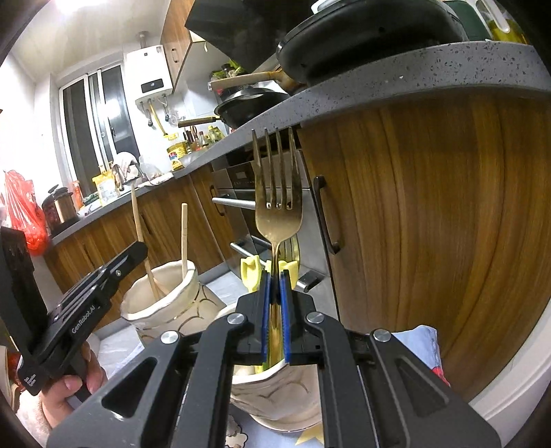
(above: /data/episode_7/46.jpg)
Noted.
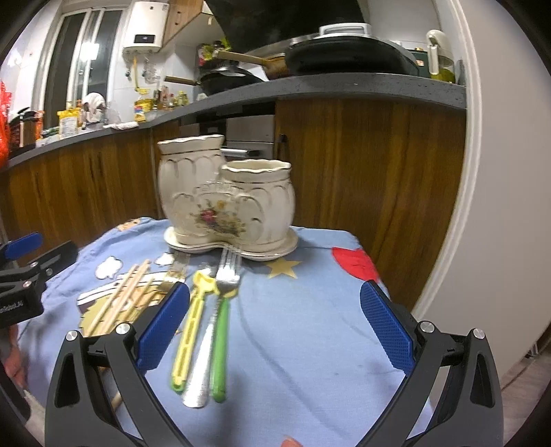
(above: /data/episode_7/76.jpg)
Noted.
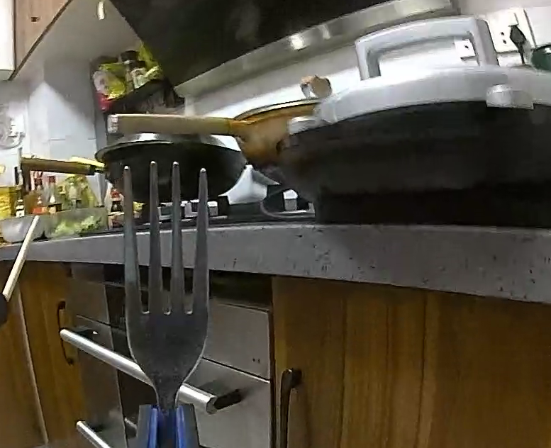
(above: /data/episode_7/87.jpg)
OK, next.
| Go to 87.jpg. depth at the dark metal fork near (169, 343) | 5 inches |
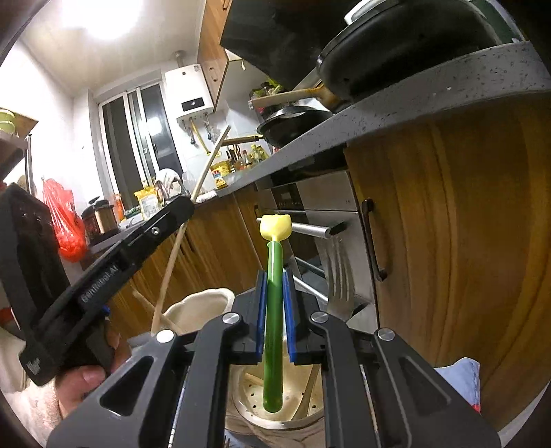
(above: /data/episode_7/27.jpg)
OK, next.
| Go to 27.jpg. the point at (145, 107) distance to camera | 64 inches |
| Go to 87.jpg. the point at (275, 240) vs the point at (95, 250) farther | the point at (95, 250) |
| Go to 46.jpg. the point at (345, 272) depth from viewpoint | 16 inches |
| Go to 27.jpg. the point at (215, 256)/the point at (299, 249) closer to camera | the point at (299, 249) |
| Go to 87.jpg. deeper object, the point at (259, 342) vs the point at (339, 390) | the point at (259, 342) |
